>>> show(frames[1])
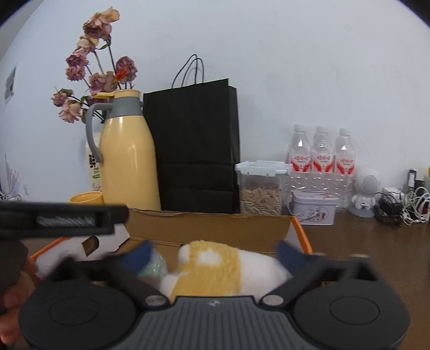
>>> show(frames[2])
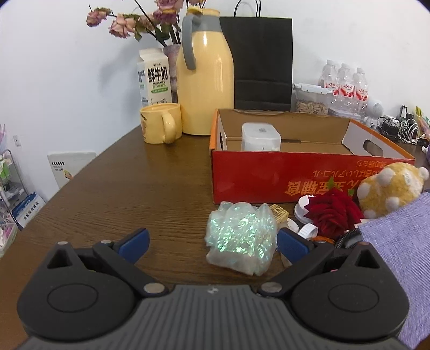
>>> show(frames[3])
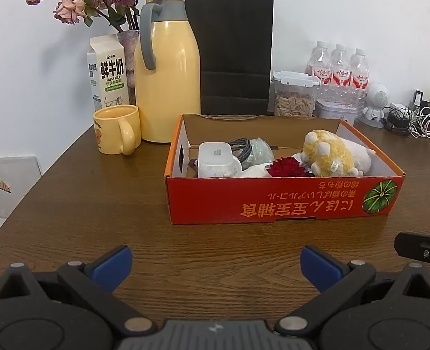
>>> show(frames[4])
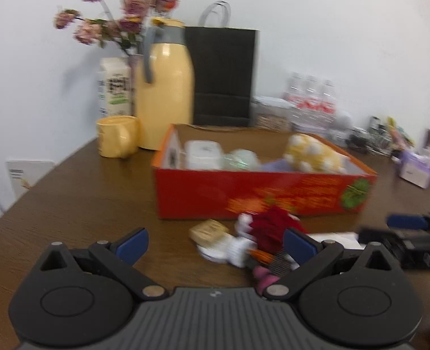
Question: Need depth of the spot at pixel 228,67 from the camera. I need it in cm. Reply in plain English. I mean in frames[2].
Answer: The estimated depth of the spot at pixel 228,67 from the camera is 41.2cm.

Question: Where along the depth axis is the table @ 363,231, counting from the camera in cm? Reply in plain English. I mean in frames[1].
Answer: The camera is separated from the table @ 363,231 by 35.9cm.

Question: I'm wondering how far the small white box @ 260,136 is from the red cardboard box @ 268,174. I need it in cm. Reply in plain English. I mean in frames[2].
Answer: distance from the red cardboard box @ 268,174 to the small white box @ 260,136 is roughly 4.4cm

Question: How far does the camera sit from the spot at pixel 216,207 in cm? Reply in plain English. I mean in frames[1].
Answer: From the lens, the spot at pixel 216,207 is about 49.1cm away.

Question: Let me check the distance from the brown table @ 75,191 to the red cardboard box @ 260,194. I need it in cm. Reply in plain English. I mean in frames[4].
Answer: distance from the brown table @ 75,191 to the red cardboard box @ 260,194 is roughly 29.3cm

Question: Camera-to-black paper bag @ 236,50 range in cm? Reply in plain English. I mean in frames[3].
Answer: The z-distance from the camera to the black paper bag @ 236,50 is 58.4cm.

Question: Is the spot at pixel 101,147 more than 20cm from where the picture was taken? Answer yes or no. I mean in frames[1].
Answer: yes

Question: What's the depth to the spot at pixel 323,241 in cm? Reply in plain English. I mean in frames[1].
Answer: In camera coordinates, the spot at pixel 323,241 has a depth of 34.8cm.

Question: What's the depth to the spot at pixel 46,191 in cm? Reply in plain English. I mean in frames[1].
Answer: The spot at pixel 46,191 lies at roughly 91.6cm from the camera.

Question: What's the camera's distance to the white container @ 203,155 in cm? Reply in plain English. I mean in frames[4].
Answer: The distance between the camera and the white container @ 203,155 comes out to 24.8cm.

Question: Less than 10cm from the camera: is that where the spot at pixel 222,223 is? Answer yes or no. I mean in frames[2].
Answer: no

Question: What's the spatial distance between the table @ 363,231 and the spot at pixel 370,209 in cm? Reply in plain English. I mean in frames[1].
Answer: The distance from the table @ 363,231 to the spot at pixel 370,209 is 13.7cm.

